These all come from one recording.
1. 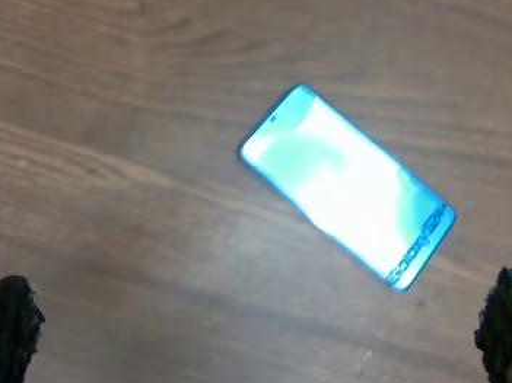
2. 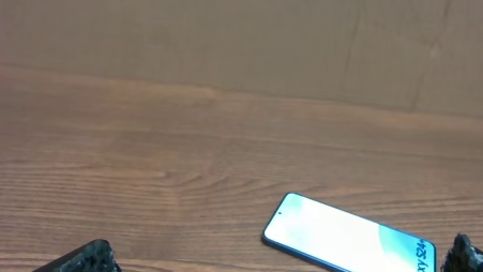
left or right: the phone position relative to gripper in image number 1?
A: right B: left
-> A
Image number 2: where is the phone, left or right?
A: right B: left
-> A
